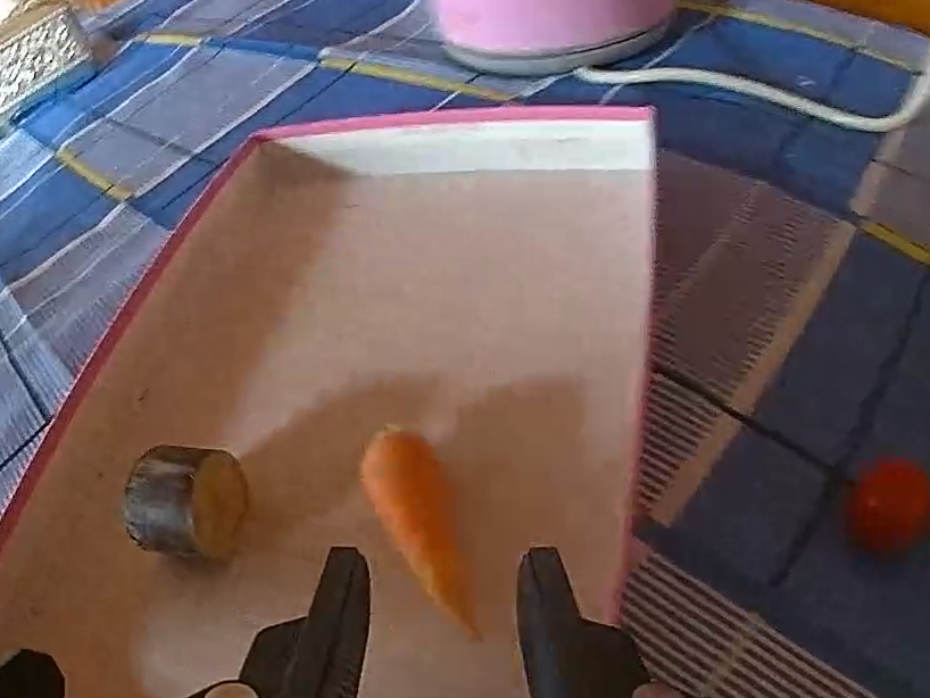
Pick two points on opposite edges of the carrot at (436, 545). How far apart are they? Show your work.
Physical size ≈ 6.0 cm
Endpoints: (380, 432), (479, 630)
Size in the image = sqrt((479 - 380)^2 + (630 - 432)^2) = 221 px
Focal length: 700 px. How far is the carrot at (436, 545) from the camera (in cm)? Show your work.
Depth = focal length * physical size / size in the image = 700 * 6.0 / 221 = 19.0 cm
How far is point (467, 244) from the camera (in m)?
0.266
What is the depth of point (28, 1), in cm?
53.1
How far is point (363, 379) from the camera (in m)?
0.236
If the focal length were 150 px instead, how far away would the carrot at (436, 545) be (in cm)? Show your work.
Depth = focal length * physical size / size in the image = 150 * 6.0 / 221 = 4.1 cm
